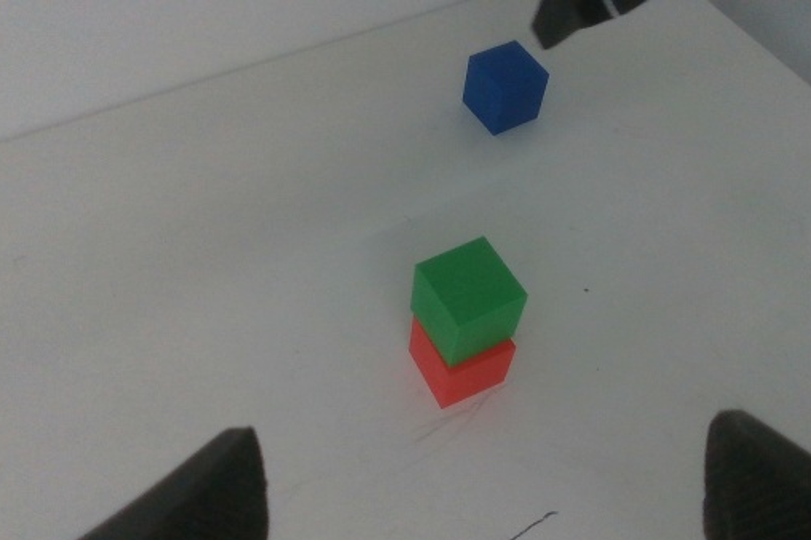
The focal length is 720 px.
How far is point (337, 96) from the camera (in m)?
0.67
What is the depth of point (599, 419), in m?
0.51
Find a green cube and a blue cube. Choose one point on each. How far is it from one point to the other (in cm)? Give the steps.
Green cube: at (470, 296), depth: about 43.7 cm
Blue cube: at (505, 82), depth: about 61.7 cm
Gap across the image: about 18.4 cm
Depth gap = 61.7 - 43.7 = 18.0 cm
Straight-line distance = sqrt(gap across the image^2 + depth gap^2) = sqrt(18.4^2 + 18.0^2) = 25.7 cm
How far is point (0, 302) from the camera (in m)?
0.52
